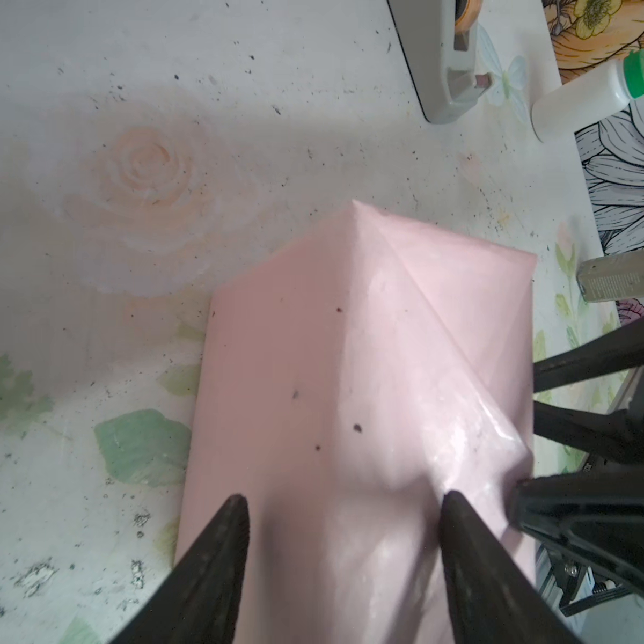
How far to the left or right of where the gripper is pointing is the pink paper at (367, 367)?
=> 0.6 cm to the right
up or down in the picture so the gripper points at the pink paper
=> up
